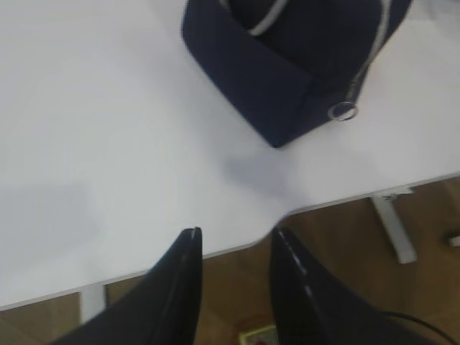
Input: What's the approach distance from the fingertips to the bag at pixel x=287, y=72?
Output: about 249 millimetres
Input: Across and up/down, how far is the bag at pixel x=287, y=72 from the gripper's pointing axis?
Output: right 52 millimetres / up 30 millimetres
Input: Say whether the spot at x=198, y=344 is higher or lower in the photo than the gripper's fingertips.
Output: lower
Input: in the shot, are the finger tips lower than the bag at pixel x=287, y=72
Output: yes
